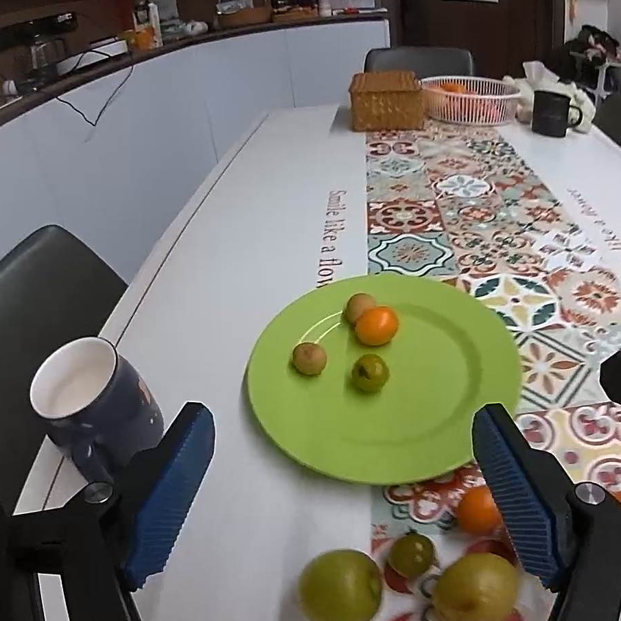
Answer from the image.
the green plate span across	215 millimetres
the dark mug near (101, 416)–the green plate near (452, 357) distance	275 millimetres
